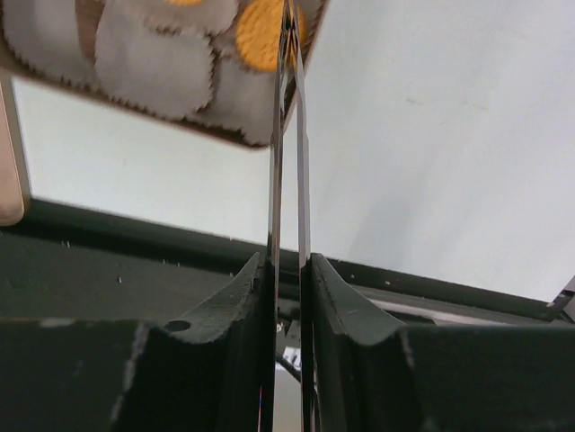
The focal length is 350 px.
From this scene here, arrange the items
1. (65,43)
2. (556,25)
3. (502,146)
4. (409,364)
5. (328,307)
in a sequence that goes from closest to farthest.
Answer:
(409,364), (328,307), (65,43), (556,25), (502,146)

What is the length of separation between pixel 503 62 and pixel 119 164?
0.32 metres

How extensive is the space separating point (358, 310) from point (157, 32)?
0.23 metres

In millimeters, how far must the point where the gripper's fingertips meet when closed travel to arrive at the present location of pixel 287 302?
240

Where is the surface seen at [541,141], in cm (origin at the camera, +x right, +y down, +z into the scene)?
(22.1, -6.7, 30.7)

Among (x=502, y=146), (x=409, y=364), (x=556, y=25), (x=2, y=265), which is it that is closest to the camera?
(x=409, y=364)

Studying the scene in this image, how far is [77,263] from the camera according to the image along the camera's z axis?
1.102ft

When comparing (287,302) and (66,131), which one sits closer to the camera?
(66,131)

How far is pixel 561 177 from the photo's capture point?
12.87 inches

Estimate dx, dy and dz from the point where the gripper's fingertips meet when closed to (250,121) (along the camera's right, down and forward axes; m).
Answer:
(-0.028, -0.084, 0.097)

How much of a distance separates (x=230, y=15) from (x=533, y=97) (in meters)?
0.25

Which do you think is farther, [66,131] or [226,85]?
[66,131]

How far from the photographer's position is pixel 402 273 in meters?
0.37

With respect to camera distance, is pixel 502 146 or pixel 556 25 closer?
pixel 556 25

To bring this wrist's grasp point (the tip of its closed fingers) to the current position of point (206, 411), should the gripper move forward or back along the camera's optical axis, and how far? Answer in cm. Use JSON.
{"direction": "back", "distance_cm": 10.3}

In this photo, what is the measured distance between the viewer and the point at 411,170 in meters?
0.31

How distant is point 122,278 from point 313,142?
9.04 inches

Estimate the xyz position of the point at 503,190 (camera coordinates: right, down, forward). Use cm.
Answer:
(20.0, -2.6, 32.9)

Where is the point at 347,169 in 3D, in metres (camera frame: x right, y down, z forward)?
(0.049, -0.043, 0.309)

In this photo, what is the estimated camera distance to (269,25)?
22.9cm

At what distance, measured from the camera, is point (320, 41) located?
25.7cm

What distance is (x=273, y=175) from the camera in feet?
1.00

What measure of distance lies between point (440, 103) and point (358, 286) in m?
0.20

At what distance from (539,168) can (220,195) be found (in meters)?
0.29

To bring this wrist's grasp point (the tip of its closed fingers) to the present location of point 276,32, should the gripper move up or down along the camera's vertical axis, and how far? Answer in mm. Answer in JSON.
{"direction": "up", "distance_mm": 139}

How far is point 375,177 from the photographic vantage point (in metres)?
0.31

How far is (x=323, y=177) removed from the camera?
0.31 meters
